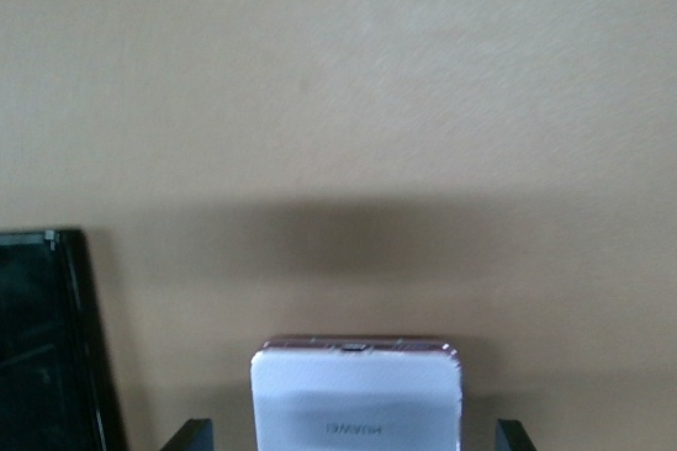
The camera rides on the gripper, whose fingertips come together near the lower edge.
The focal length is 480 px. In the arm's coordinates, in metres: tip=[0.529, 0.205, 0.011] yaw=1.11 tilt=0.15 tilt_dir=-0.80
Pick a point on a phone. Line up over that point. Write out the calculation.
Phone: pixel (358, 414)
Where the gripper would land: (356, 421)
Offset right in the image ≈ 0.000 m
Offset up in the image ≈ 0.002 m
Image right, in the arm's axes = (cos(yaw), sin(yaw)) = (cos(1.11), sin(1.11)) = (0.445, 0.896)
Image up, in the arm's axes = (-sin(yaw), cos(yaw)) = (-0.896, 0.445)
Move = offset right × image right + offset up × image up = 0.000 × (0.445, 0.896) + 0.002 × (-0.896, 0.445) = (-0.002, 0.001) m
Target = tip + move = (0.529, 0.205) + (-0.002, 0.001) = (0.527, 0.206) m
Length of the move = √((-0.002)² + 0.001²) = 0.002 m
Lined up to begin with (within 0.02 m)? 0.002 < 0.02, so yes
